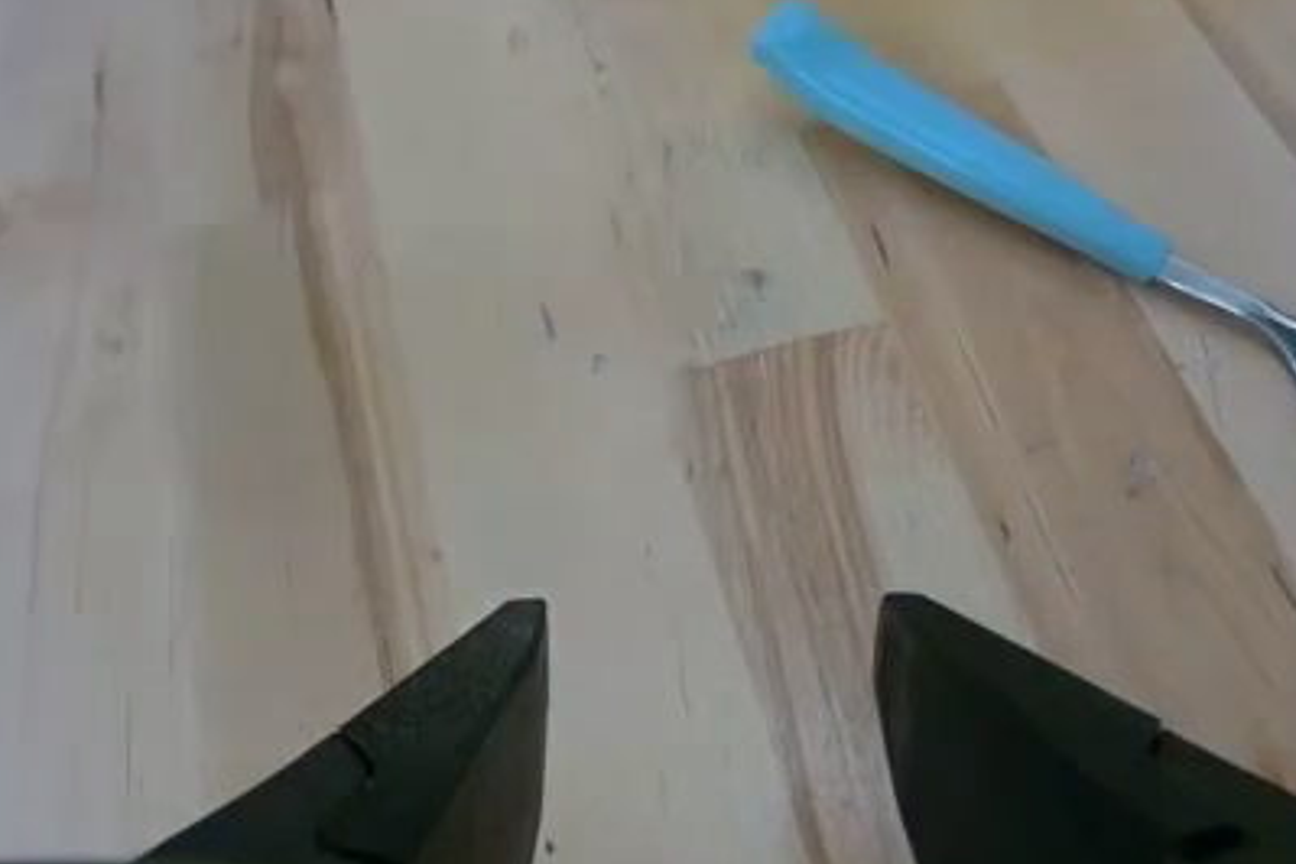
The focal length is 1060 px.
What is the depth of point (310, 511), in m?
0.184
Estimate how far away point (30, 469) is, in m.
0.193
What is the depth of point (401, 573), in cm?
17.7
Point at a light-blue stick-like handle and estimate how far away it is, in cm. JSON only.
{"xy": [852, 89], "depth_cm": 20.1}
